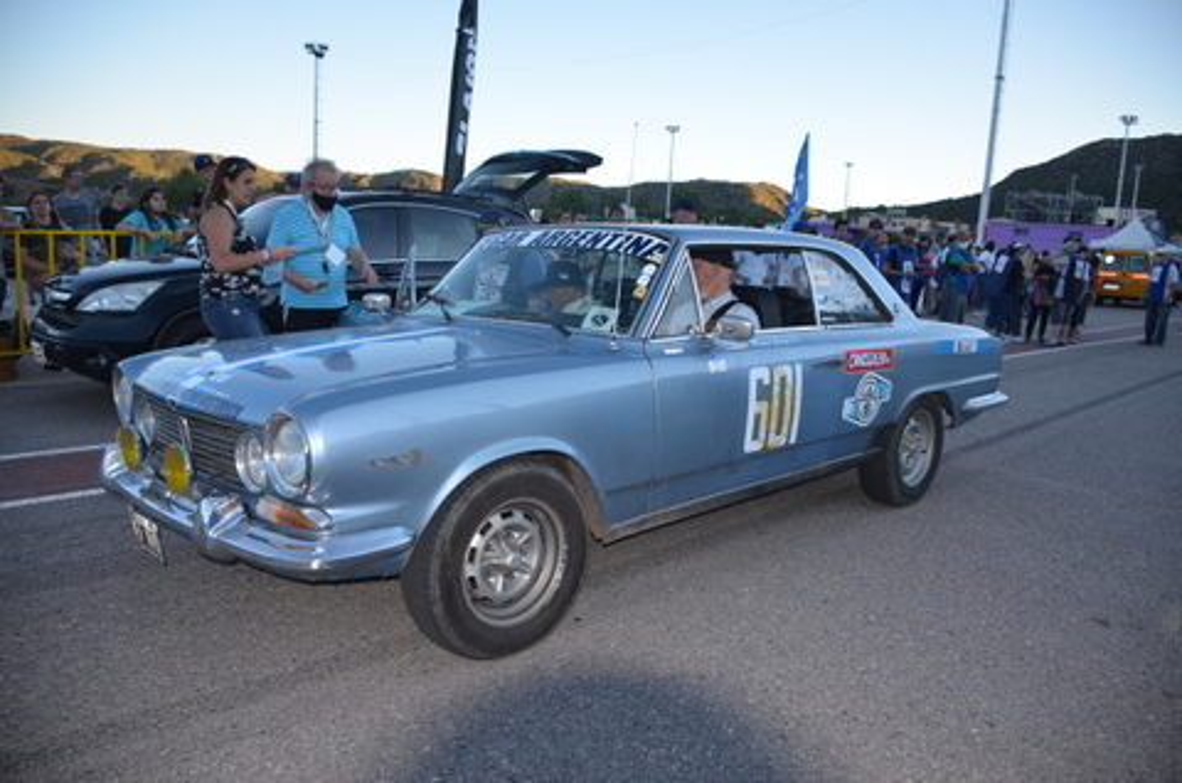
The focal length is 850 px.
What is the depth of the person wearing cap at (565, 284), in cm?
393.4
